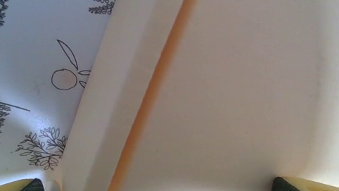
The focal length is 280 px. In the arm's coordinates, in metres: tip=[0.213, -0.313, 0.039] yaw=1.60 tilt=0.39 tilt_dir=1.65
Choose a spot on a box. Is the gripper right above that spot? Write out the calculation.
Box: at (262, 75)
Going straight down, the gripper lands at: (151, 181)
Gap right in the image: about 0.044 m
Gap up in the image: about 0.033 m
Image right, in the arm's axes = (cos(yaw), sin(yaw)) = (cos(1.60), sin(1.60)) = (-0.029, 1.000)
Image up, in the arm's axes = (-sin(yaw), cos(yaw)) = (-1.000, -0.029)
Move = gap right * image right + gap up * image up = 0.044 * (-0.029, 1.000) + 0.033 * (-1.000, -0.029) = (-0.034, 0.043) m
New position = tip + move = (0.213, -0.313) + (-0.034, 0.043) = (0.179, -0.270) m
Distance to move = sqrt((-0.034)^2 + 0.043^2) = 0.055 m
Lined up (within 0.02 m)? 0.055 >= 0.02, so no
